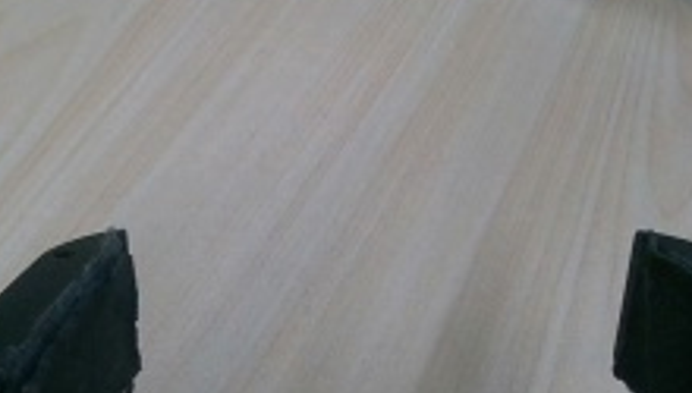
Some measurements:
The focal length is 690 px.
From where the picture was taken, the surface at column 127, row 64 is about 19 cm away.
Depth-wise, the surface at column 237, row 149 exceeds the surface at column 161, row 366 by 3 cm.
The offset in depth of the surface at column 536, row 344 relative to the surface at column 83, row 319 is 8 cm.
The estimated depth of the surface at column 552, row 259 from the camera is 16 cm.
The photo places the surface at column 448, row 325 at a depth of 15 cm.
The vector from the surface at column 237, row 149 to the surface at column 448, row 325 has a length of 7 cm.
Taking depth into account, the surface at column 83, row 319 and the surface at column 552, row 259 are 12 cm apart.
